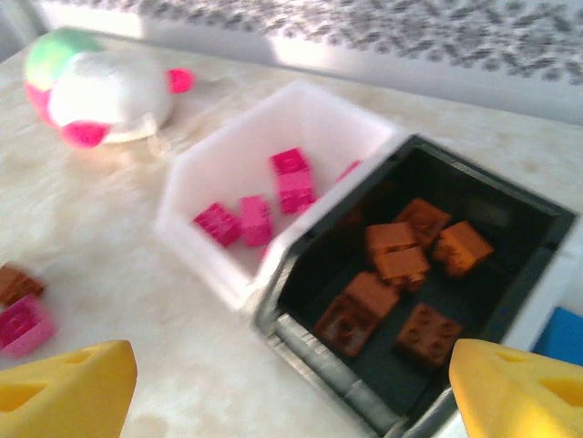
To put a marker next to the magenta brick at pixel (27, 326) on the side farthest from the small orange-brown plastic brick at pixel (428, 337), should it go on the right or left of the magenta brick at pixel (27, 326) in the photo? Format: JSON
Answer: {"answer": "left"}
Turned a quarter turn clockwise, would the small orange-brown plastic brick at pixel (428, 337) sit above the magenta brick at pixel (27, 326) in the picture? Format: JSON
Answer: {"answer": "no"}
